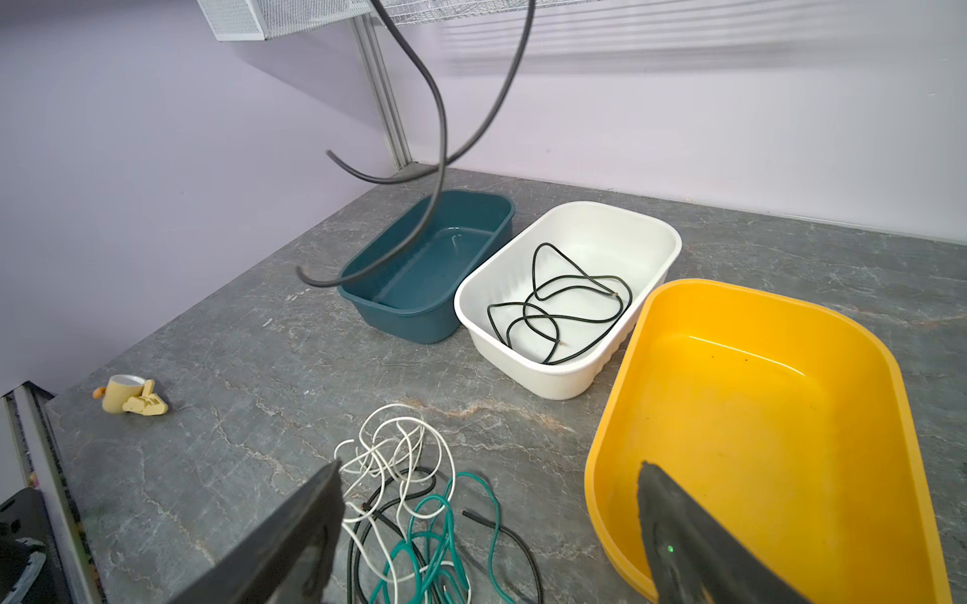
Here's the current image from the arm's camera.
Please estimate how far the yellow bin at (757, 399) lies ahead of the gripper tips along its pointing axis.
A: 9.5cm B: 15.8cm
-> B
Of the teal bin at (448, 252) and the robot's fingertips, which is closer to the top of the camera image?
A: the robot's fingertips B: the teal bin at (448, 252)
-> B
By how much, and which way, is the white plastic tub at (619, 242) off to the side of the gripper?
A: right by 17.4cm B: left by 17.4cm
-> A
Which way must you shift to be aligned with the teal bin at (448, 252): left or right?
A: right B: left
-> B
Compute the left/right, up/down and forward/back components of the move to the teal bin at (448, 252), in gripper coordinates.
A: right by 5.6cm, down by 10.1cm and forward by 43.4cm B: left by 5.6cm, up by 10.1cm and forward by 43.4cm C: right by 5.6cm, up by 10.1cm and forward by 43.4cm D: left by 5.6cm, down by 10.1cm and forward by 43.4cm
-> D
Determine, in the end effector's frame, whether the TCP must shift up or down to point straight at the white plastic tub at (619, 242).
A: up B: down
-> B
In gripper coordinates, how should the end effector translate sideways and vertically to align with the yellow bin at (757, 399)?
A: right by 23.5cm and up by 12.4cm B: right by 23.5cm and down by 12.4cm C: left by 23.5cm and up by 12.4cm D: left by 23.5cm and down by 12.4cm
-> B
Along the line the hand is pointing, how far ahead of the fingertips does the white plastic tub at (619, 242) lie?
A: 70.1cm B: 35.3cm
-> B
